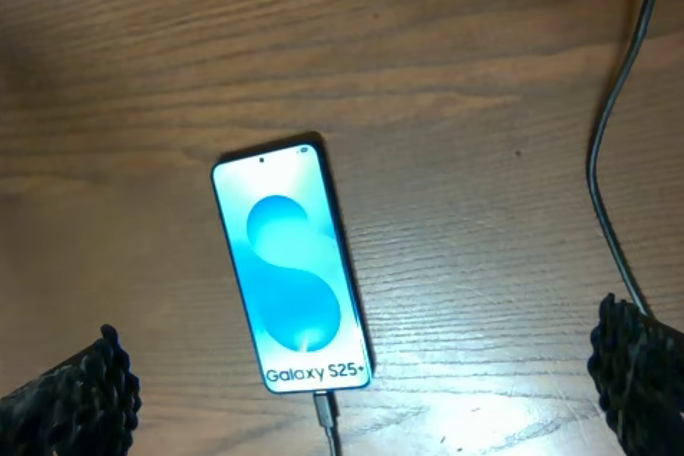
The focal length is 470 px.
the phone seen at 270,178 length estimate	15.8 cm
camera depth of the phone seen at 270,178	28.4 cm
